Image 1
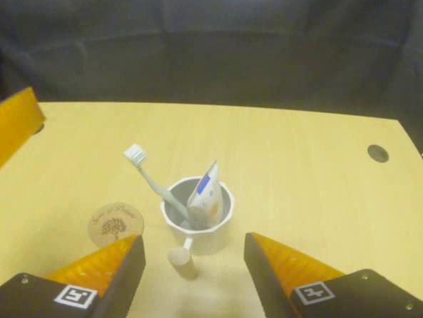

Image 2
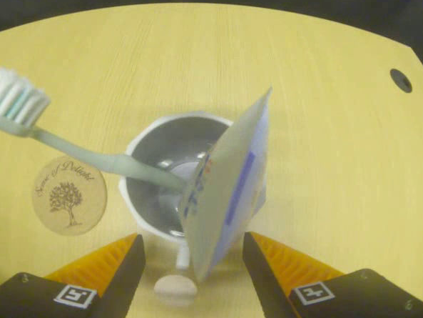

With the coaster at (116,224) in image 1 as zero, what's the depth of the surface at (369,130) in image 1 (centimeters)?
The distance from the camera to the surface at (369,130) in image 1 minus the distance to the coaster at (116,224) in image 1 comes out to 14.5 cm.

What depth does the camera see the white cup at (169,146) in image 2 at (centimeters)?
The camera is separated from the white cup at (169,146) in image 2 by 15.2 cm.

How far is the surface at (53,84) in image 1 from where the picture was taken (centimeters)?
Looking through the camera, the surface at (53,84) in image 1 is about 66.0 cm away.

